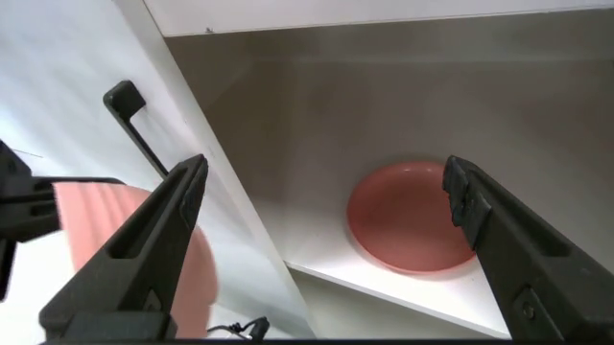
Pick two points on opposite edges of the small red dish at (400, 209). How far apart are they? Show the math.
Physical size ~ 13.7 cm
Edge pixels: (386, 167), (423, 272)
Size in the image = sqrt((423 - 386)**2 + (272 - 167)**2) = 111 px
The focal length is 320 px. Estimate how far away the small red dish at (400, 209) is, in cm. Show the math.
Depth = focal length * physical size / size in the image = 320 * 13.7 / 111 = 39.5 cm
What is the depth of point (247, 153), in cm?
54.8
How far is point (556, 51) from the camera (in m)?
0.49
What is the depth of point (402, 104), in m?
0.51
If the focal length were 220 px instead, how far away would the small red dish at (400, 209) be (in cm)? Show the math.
Depth = focal length * physical size / size in the image = 220 * 13.7 / 111 = 27.2 cm
